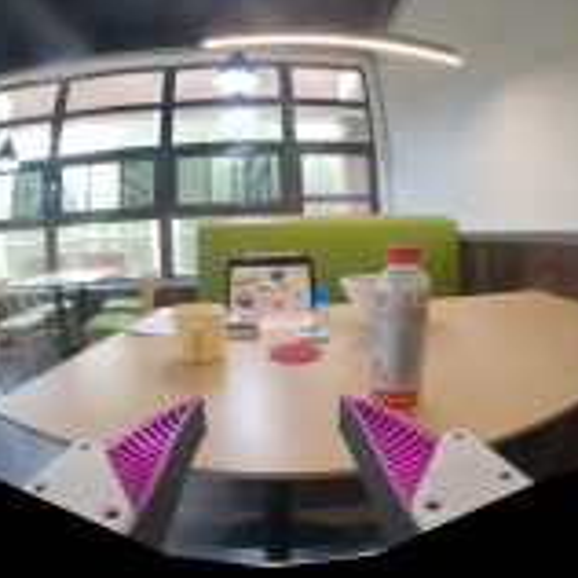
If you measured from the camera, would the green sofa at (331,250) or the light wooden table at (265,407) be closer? light wooden table
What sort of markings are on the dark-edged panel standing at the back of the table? It's covered in scattered patches that look like stickers, in dark, brownish and reddish colours.
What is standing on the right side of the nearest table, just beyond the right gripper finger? It's a bottle with a reddish cap and a greyish body.
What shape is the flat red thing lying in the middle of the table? Round, like a disc
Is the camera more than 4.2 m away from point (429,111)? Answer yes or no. no
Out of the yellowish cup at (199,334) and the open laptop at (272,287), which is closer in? yellowish cup
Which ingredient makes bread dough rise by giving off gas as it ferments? Yeast
